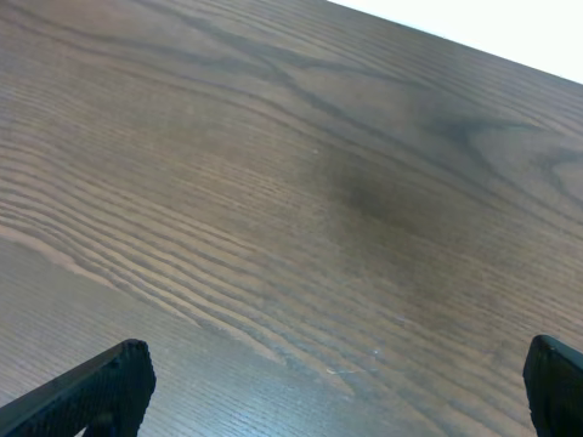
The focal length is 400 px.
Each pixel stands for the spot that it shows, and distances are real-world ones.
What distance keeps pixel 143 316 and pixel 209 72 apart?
24.2cm

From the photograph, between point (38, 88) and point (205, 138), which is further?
point (38, 88)

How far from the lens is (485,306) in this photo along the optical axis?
0.313m

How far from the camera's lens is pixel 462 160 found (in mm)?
353

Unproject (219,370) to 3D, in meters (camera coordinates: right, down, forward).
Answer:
(-0.057, 0.121, 0.320)

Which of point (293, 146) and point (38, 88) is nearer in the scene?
point (293, 146)

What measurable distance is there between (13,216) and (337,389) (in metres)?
0.323

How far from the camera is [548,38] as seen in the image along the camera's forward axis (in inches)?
13.66

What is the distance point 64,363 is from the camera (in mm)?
333

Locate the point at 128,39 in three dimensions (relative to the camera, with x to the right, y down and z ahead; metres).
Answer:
(-0.169, -0.187, 0.428)

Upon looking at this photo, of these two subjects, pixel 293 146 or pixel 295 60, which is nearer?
pixel 293 146

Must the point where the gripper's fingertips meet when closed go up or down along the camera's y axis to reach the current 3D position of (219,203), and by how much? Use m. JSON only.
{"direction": "up", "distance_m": 0.048}

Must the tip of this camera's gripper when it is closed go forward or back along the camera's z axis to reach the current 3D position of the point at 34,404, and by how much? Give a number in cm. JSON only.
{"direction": "back", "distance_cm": 2.7}

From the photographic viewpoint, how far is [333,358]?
12.33 inches

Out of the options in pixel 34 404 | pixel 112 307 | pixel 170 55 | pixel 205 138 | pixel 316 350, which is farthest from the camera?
pixel 170 55

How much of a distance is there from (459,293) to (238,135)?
246 mm

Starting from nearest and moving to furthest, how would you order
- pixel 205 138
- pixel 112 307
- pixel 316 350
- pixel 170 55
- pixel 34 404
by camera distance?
pixel 34 404
pixel 316 350
pixel 112 307
pixel 205 138
pixel 170 55

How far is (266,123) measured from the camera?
38.3 cm

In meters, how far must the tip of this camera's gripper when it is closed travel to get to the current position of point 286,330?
0.236

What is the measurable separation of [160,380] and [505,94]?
15.97 inches

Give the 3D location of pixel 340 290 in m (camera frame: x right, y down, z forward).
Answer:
(0.042, 0.061, 0.329)

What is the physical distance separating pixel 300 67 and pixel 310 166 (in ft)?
0.363

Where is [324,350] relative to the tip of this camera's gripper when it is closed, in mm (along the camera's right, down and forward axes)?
(19, 72, 221)

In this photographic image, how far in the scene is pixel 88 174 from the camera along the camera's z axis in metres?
0.383

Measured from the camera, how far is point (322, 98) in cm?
38.6

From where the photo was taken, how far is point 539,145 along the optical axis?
1.151 feet

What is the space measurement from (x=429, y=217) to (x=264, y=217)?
14.6 cm
